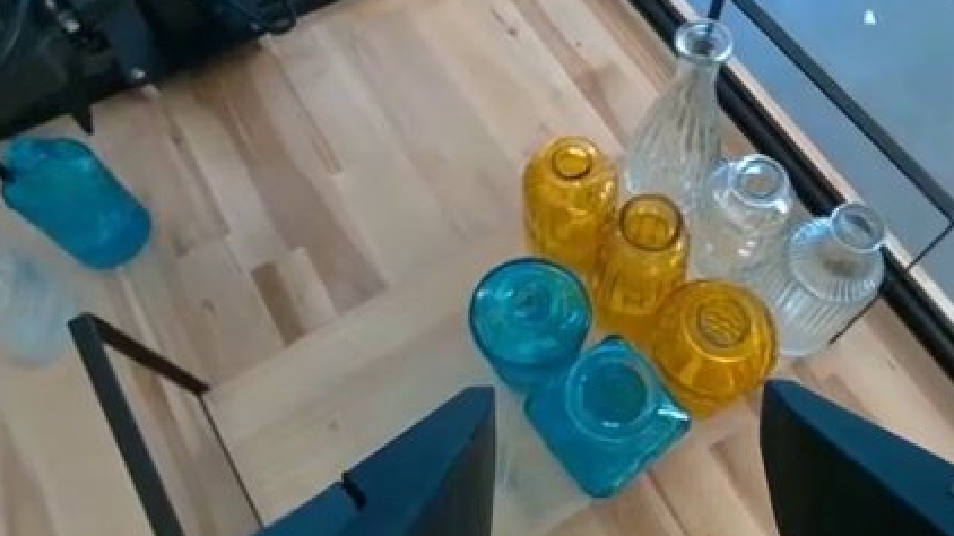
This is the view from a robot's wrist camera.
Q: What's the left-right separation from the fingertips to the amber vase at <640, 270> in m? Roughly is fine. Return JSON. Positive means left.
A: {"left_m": -0.03}
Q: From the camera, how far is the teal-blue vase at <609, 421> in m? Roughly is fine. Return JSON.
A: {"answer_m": 0.35}
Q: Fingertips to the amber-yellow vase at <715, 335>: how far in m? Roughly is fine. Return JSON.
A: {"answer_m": 0.30}
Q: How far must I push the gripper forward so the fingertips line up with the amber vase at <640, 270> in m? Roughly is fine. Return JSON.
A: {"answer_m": 0.30}
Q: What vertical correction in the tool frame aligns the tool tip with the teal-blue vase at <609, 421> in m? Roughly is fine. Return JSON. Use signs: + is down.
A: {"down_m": 0.13}
